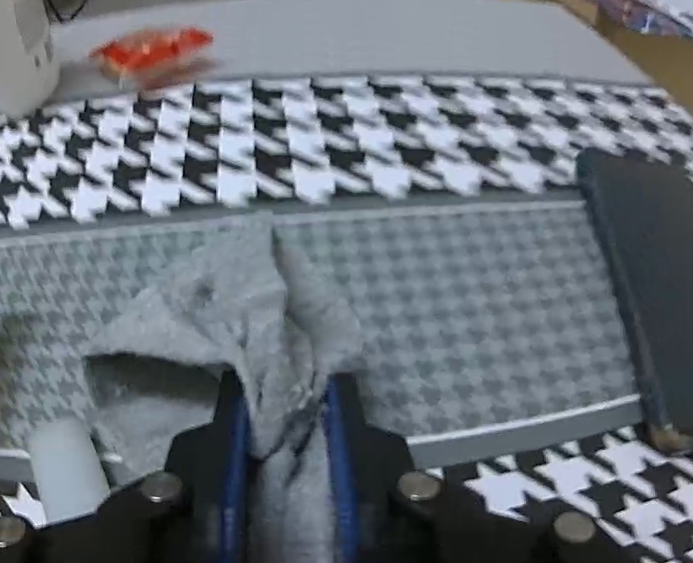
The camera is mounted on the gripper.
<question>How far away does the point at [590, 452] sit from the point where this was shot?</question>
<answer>approx. 155 millimeters</answer>
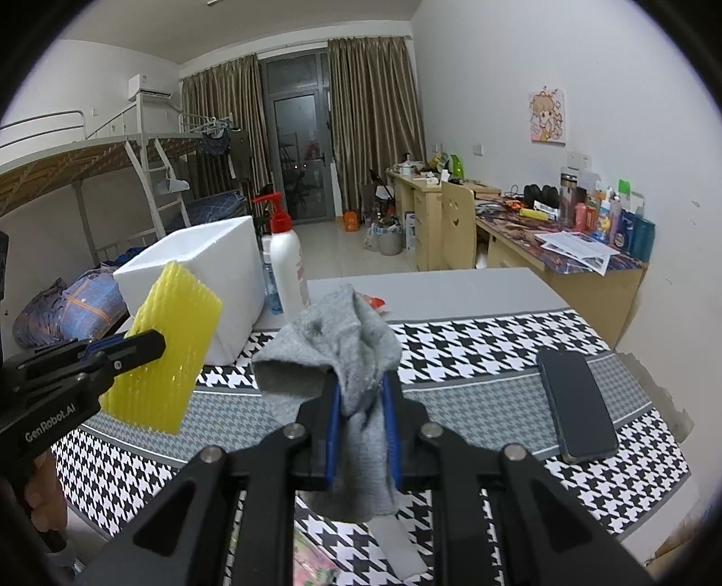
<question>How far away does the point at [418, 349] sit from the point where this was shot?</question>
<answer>approx. 352 millimeters</answer>
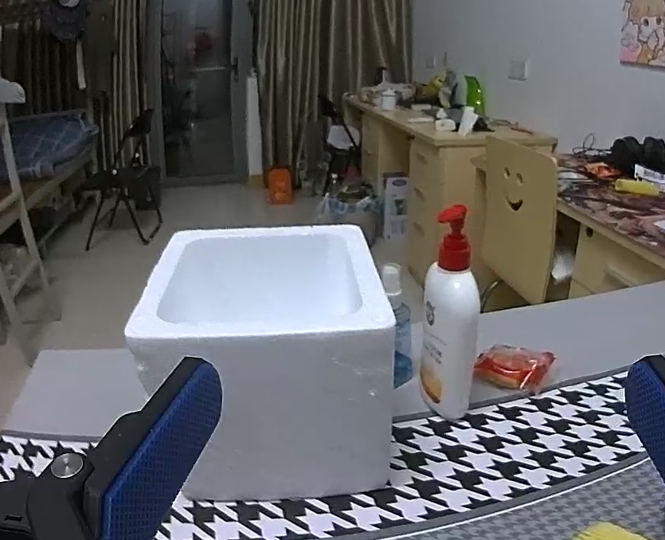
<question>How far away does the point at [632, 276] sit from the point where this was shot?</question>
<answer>approx. 879 millimeters</answer>
